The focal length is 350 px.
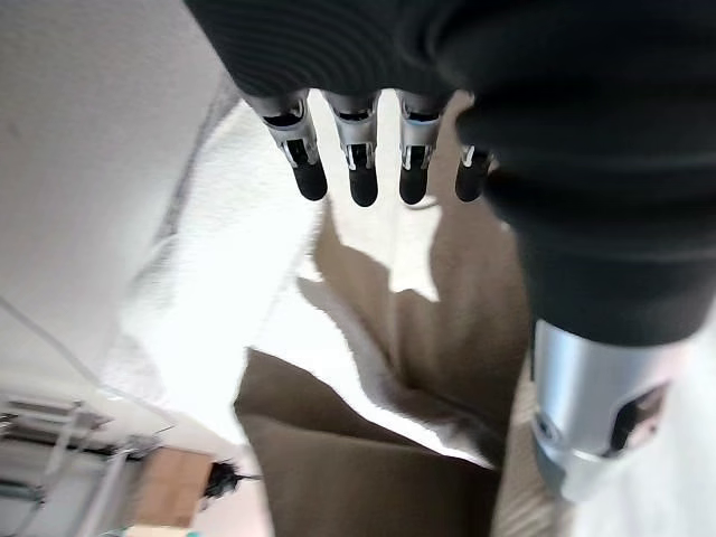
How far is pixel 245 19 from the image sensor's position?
0.213 ft

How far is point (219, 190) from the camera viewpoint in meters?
0.465

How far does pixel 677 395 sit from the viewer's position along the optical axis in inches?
8.26

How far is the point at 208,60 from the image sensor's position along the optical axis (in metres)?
0.597

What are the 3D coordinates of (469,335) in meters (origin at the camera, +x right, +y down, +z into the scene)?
(0.098, 0.044, 0.333)

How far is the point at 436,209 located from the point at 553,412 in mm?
248

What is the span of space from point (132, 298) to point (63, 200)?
13.48 inches

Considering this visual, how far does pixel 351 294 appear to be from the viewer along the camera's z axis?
379 mm

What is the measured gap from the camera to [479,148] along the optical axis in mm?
65

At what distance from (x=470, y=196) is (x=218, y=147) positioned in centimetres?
40.8

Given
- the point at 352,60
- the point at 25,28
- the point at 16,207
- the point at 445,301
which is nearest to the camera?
the point at 352,60

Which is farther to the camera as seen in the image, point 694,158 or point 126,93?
point 126,93

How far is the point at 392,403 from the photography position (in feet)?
1.290

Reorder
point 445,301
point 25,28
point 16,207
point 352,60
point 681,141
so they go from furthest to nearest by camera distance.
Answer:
point 16,207 → point 25,28 → point 445,301 → point 352,60 → point 681,141

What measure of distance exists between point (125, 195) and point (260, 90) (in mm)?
895

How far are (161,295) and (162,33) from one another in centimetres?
42.5

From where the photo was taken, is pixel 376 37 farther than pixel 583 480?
No

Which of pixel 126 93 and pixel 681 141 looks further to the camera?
pixel 126 93

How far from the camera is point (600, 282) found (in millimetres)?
60

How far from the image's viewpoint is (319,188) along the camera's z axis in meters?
0.165

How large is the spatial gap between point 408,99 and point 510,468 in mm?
142

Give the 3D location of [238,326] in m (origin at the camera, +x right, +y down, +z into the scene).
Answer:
(-0.182, 0.054, 0.503)

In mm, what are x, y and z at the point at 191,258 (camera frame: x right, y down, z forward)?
(-251, -43, 508)
